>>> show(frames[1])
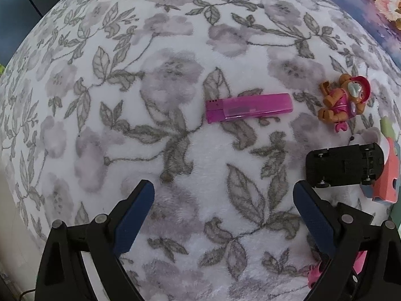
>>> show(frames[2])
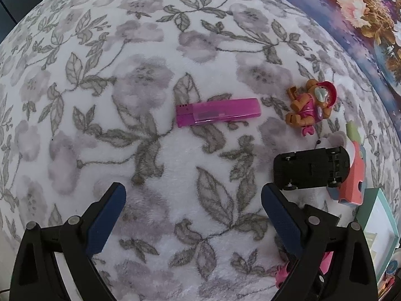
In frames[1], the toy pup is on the right.
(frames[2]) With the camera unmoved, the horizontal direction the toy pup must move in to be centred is left.
